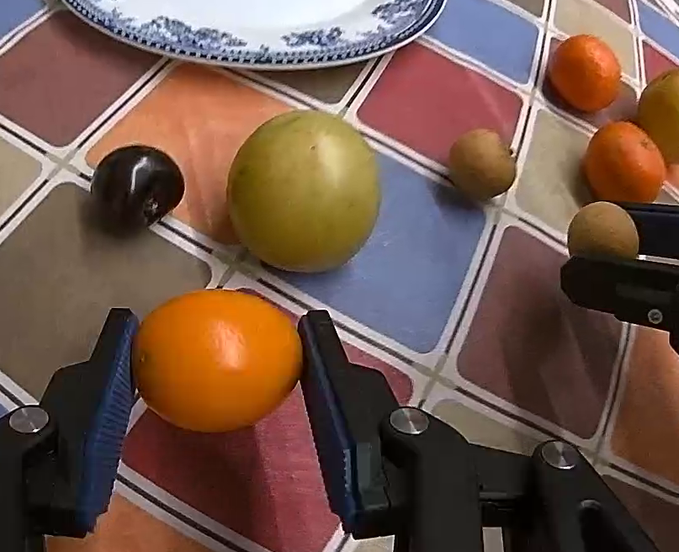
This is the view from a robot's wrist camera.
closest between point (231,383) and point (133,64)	point (231,383)
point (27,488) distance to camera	6.1 centimetres
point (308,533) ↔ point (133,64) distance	19.2 centimetres
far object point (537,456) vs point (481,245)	point (481,245)
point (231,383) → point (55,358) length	7.9 centimetres
